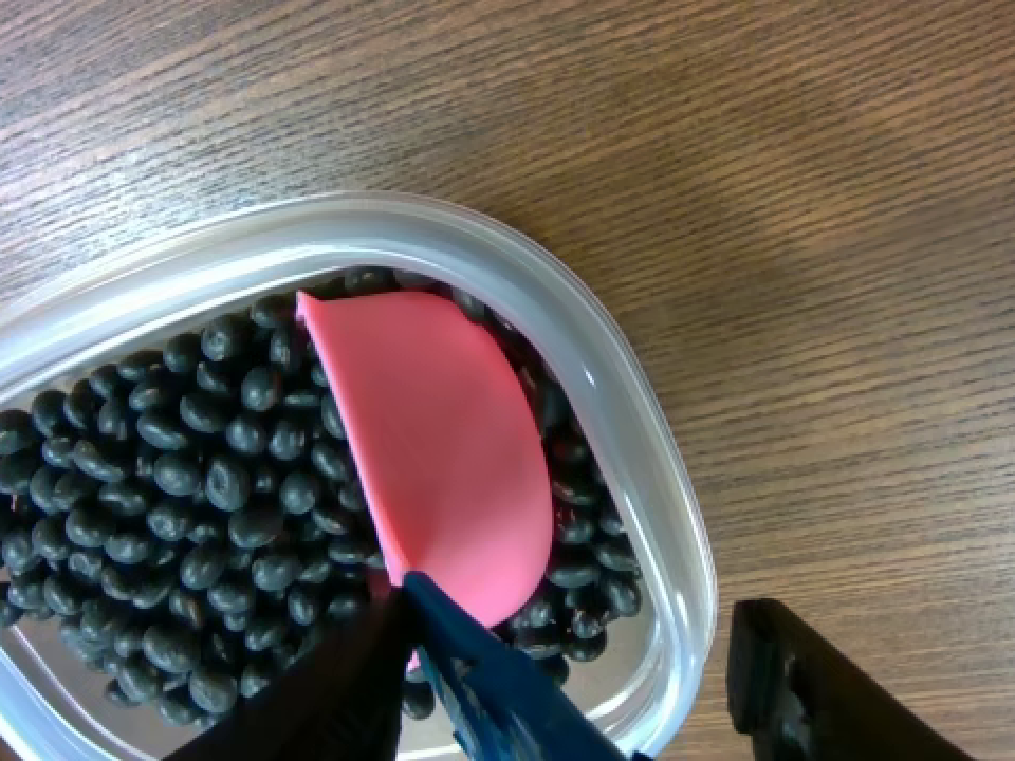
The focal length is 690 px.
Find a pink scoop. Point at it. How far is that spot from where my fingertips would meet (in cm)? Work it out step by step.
Where the fingertips would meet: pixel (577, 630), depth ~ 9.5 cm
Pink scoop: pixel (438, 419), depth ~ 11.7 cm
Forward = object depth - fingertip depth = 11.7 - 9.5 = 2.2 cm
Right of the fingertips ~ -2.4 cm
Down from the fingertips ~ -2.8 cm
Straight-line distance = sqrt(forward**2 + right**2 + down**2) = sqrt(2.2**2 + (-2.4)**2 + (-2.8)**2) = 4.3 cm
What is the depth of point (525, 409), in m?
0.129
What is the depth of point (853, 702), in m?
0.064
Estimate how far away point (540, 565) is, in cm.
13.3
